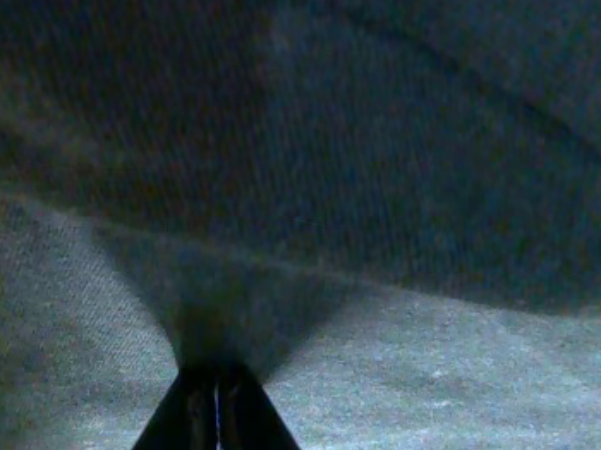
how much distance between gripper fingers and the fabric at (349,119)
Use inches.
2.2 inches.
